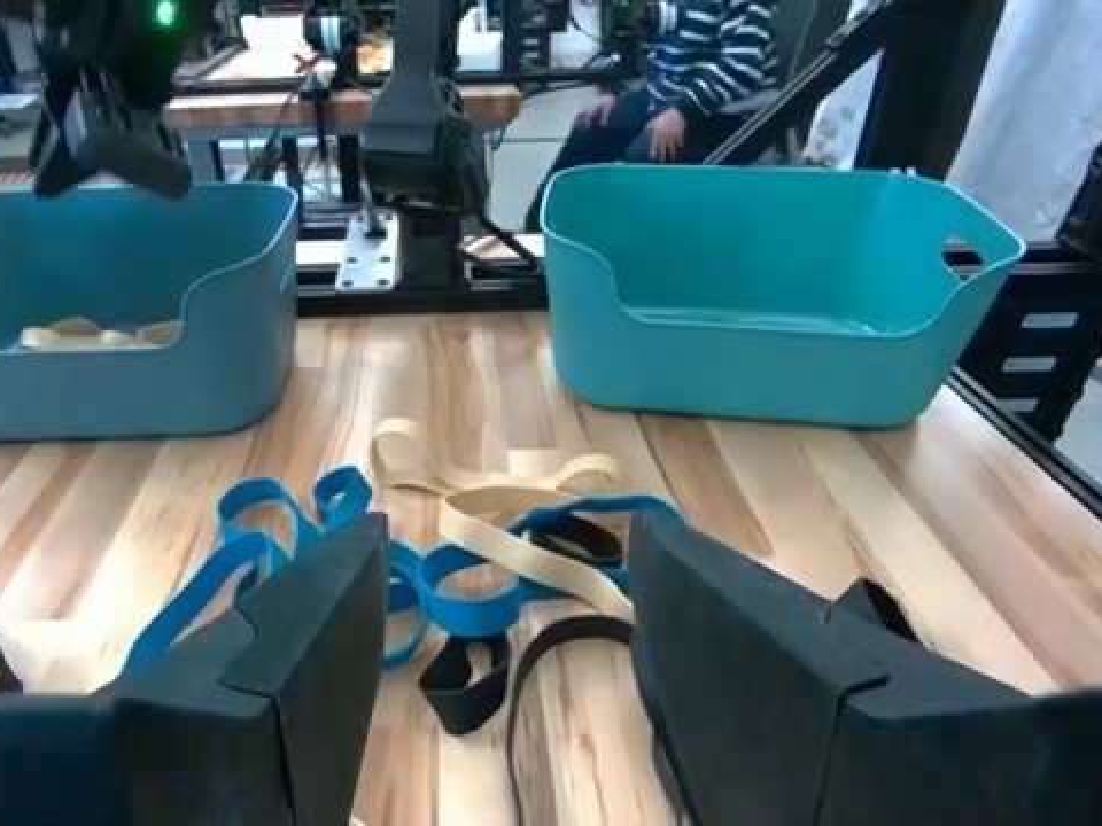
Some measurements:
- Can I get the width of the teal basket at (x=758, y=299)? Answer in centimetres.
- About 25.1cm
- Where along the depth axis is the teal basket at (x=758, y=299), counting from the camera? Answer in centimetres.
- About 61.6cm
